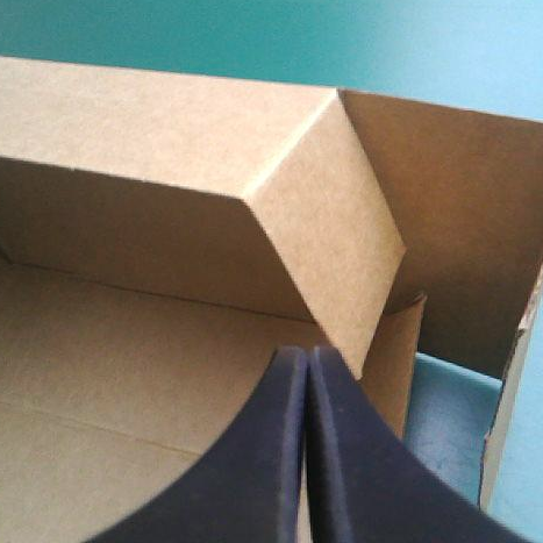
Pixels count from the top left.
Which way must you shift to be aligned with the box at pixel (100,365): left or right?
left
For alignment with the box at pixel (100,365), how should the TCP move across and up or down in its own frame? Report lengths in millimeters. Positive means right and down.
[-123, 124]
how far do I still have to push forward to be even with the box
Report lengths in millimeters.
197
